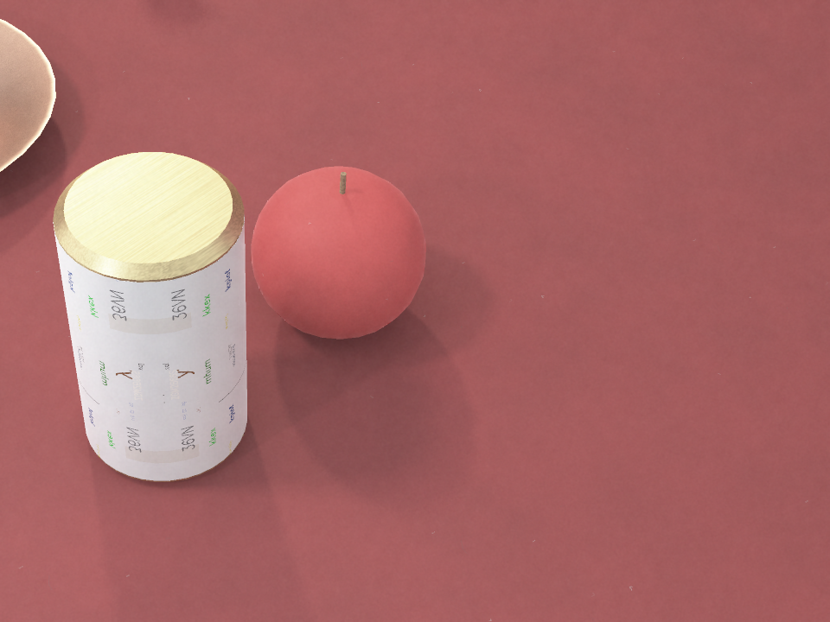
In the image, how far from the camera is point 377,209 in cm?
54.9

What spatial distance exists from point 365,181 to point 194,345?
125 mm

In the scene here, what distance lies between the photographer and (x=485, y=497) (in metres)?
0.54

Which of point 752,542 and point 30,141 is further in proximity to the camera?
point 30,141

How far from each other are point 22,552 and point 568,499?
8.48 inches

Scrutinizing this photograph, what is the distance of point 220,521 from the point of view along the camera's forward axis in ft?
1.70

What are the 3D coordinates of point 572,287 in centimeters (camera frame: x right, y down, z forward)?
(7.5, -1.1, 62.4)

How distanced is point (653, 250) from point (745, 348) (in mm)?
72

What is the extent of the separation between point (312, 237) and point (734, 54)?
343mm

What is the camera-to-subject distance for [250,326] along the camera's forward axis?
590 millimetres

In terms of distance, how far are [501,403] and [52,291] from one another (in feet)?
0.68

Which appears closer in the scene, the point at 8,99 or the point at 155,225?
the point at 155,225

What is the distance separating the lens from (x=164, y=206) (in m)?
0.46

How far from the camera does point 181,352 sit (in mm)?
471

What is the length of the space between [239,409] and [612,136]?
286 millimetres

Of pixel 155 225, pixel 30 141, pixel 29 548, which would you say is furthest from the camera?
pixel 30 141

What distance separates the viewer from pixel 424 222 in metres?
0.65

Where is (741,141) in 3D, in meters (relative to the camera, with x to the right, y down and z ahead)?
(0.176, -0.092, 0.712)

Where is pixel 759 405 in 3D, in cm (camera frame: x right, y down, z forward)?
(15.2, 4.2, 58.3)

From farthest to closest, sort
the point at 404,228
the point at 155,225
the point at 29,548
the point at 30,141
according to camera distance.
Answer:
the point at 30,141
the point at 404,228
the point at 29,548
the point at 155,225

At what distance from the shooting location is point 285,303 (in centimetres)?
55.5

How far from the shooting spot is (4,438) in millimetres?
537

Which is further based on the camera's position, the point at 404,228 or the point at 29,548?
the point at 404,228
